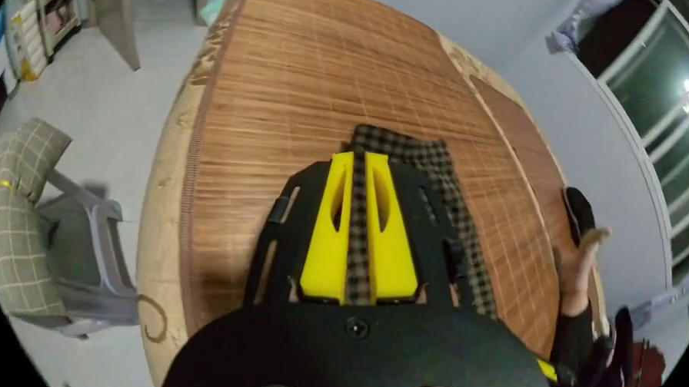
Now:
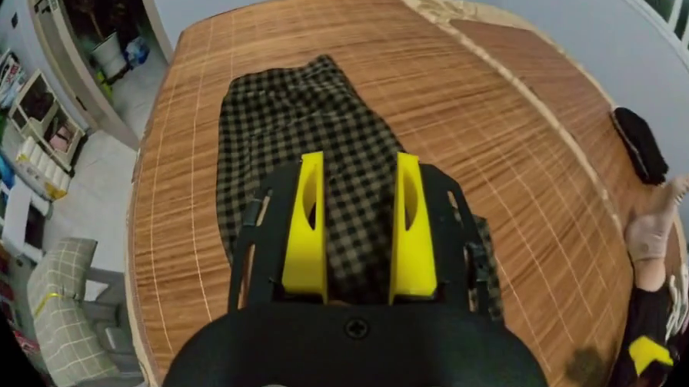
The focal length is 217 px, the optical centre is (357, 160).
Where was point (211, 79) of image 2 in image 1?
[294, 30]
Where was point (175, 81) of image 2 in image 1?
[254, 13]
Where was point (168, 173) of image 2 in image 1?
[253, 91]
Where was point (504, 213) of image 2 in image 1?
[491, 218]
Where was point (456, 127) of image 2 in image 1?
[469, 154]
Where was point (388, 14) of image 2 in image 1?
[430, 49]
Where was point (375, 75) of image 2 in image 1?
[422, 94]
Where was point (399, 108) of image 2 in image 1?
[438, 126]
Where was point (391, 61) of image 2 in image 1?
[433, 89]
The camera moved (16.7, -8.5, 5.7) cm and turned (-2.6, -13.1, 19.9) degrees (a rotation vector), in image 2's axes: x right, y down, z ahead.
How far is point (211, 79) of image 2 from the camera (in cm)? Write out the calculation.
In image 1: (294, 30)
Lens distortion: too large to triangulate
Depth ~ 36.7 cm
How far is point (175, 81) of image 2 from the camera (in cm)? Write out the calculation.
In image 1: (254, 13)
Lens distortion: too large to triangulate
Depth ~ 36.2 cm
